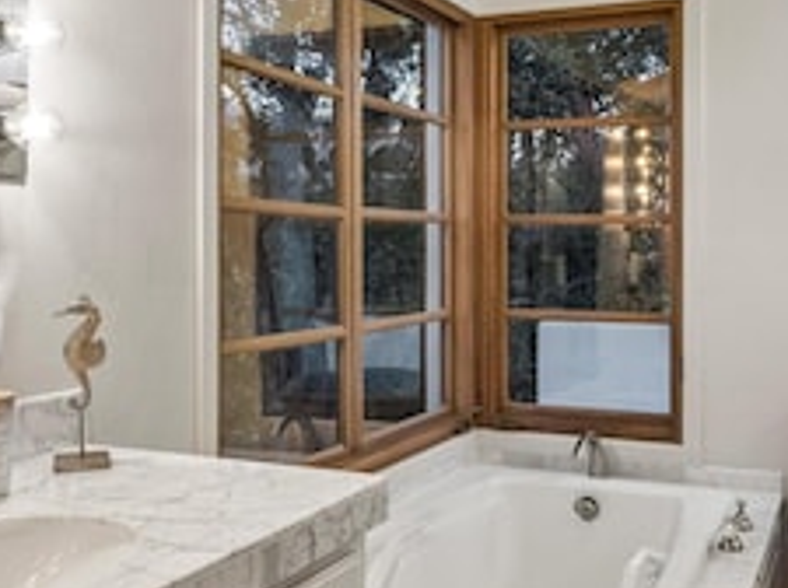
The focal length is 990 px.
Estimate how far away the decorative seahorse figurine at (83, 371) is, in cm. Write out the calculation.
Endpoints: (77, 299), (84, 471)
Actual size ≈ 29.0 cm
Size in the image = √((84 − 77)² + (471 − 299)²) = 172 px
Depth = focal length × actual size ÷ size in the image = 990 × 29.0 ÷ 172 = 166.9 cm
